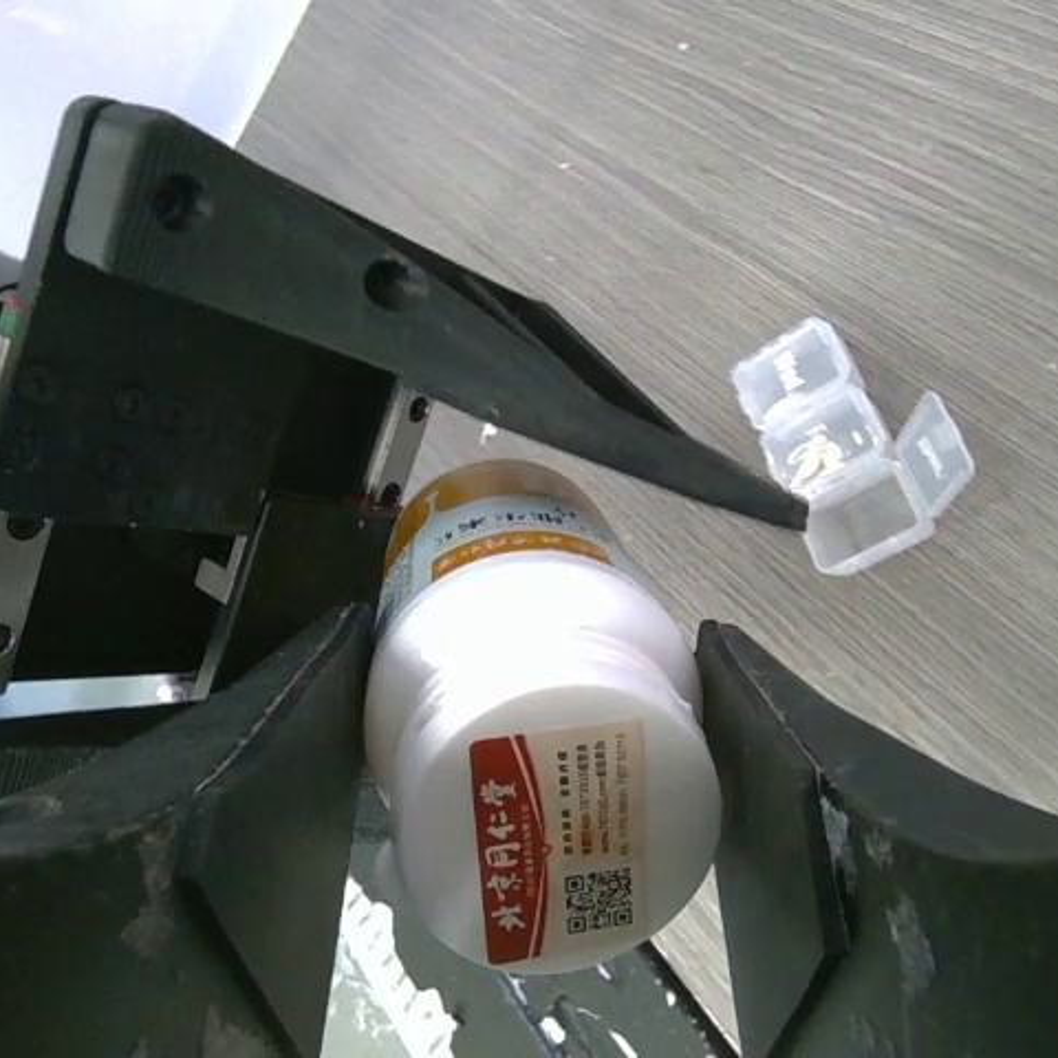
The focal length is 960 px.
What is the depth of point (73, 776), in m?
0.085
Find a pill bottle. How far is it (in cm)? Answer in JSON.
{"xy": [541, 765], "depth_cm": 11.3}
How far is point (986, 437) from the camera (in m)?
0.318
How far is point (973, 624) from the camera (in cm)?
31.2
